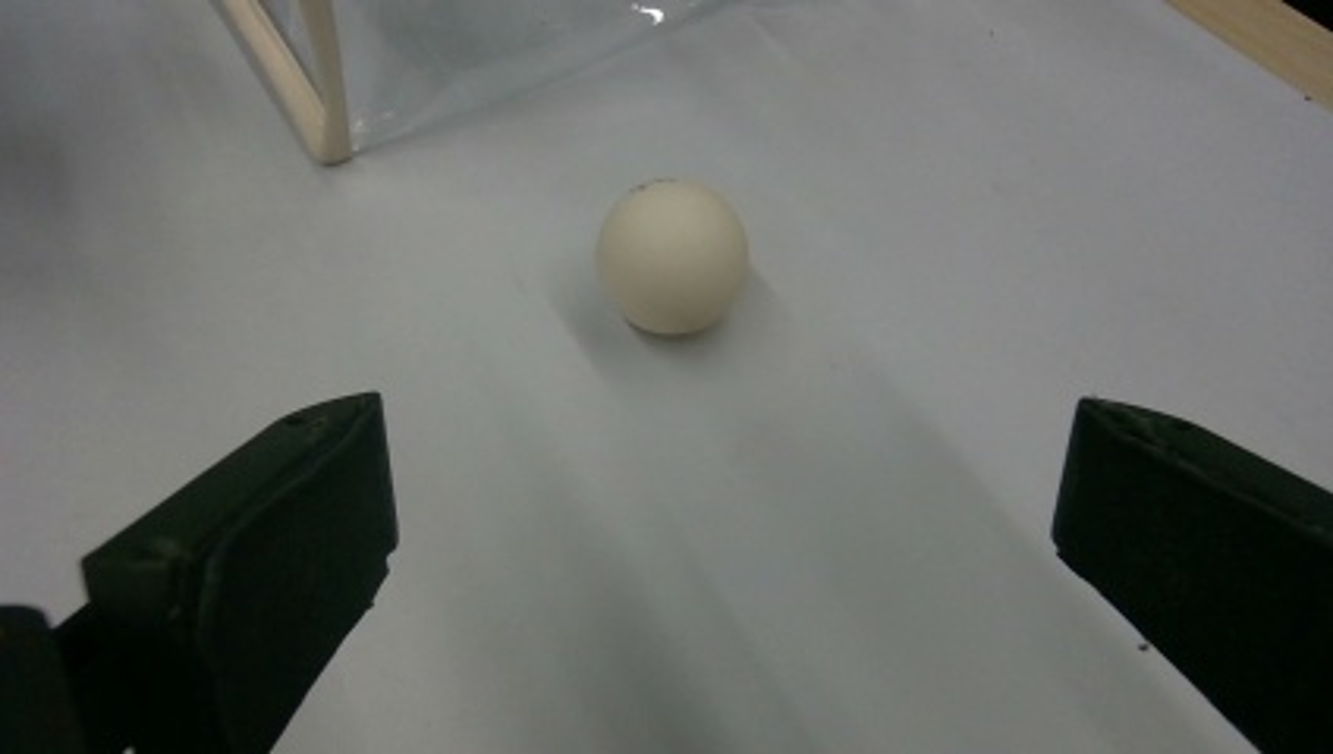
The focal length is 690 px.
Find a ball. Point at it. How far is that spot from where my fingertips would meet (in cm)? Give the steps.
Where the fingertips would meet: pixel (719, 415), depth ≈ 11.2 cm
Ball: pixel (671, 252), depth ≈ 16.2 cm
Forward = object depth − fingertip depth = 16.2 − 11.2 = 5.0 cm
Right of the fingertips ≈ -0.7 cm
Down from the fingertips ≈ -3.6 cm
Distance = √(forward² + right² + down²) = √(5.0² + (-0.7)² + (-3.6)²) = 6.2 cm
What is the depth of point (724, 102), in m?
0.238
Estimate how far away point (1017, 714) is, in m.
0.146
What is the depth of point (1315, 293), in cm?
21.0
